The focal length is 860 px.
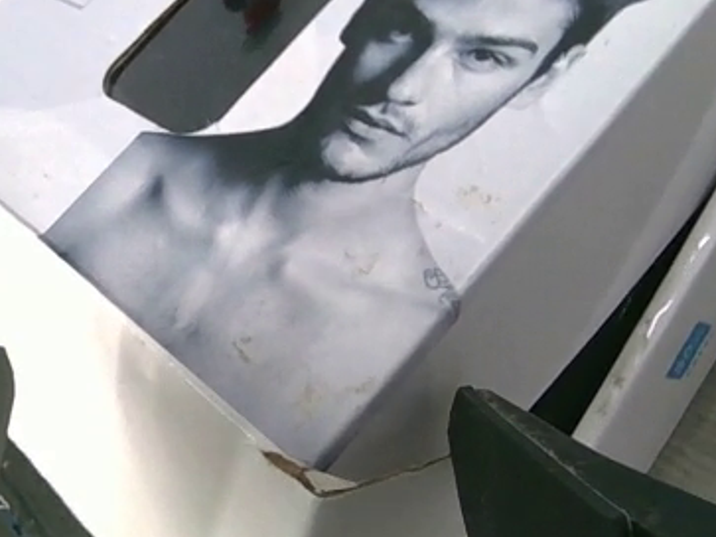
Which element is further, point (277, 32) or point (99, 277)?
point (277, 32)

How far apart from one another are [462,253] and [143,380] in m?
0.063

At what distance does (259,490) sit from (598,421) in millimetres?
99

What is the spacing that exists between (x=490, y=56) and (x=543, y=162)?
0.096ft

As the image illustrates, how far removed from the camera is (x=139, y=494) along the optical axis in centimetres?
16.7

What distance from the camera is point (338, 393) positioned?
5.43 inches

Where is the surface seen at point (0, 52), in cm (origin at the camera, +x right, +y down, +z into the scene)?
(-9.7, -5.9, 22.2)

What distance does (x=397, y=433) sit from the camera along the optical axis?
0.472 ft

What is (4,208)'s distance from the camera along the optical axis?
0.602 ft

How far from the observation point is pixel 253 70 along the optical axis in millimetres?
188

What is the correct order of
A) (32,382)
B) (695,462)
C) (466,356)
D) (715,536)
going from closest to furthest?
(715,536), (466,356), (32,382), (695,462)

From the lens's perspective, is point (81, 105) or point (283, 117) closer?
point (283, 117)

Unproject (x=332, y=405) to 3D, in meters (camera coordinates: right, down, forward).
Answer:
(-0.004, 0.022, 0.137)

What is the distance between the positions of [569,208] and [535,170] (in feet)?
0.035

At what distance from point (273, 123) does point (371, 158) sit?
0.026m

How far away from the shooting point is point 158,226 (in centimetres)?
16.9

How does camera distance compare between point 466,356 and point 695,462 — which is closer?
point 466,356

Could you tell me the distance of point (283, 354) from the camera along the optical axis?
14.5cm

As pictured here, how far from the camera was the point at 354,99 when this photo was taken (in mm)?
174

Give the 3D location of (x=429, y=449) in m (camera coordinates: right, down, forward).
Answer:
(0.012, 0.032, 0.155)

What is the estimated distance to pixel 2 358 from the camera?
5.58 inches

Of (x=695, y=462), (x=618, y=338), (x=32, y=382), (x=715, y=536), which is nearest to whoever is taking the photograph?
(x=715, y=536)

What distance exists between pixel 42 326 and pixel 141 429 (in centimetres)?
4.0
